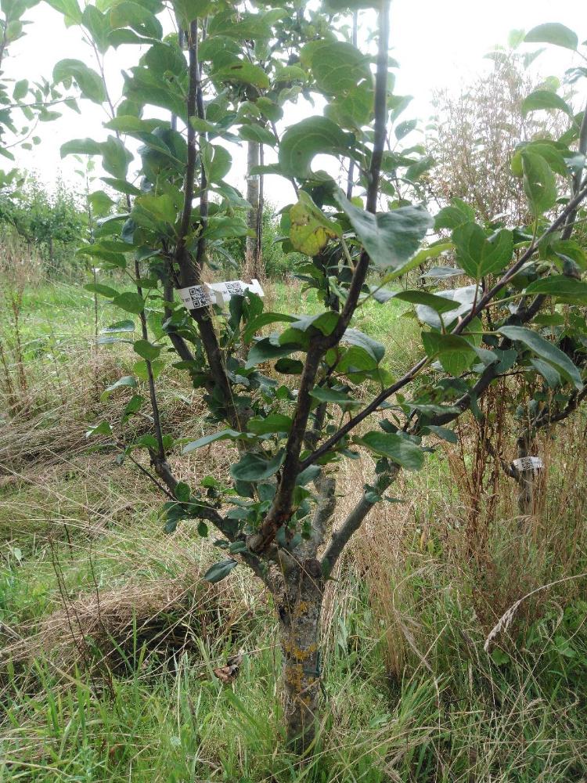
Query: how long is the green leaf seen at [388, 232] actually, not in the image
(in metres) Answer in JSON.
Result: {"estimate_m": 0.087}
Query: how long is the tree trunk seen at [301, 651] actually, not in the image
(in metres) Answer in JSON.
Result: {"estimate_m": 0.310}
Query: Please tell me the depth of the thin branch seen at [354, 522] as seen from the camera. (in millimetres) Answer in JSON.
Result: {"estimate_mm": 1258}
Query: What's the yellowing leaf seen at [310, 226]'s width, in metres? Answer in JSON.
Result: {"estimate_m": 0.047}
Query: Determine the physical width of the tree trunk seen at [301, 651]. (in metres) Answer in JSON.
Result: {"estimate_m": 0.058}
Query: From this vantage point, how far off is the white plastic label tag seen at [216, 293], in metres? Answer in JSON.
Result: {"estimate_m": 1.103}
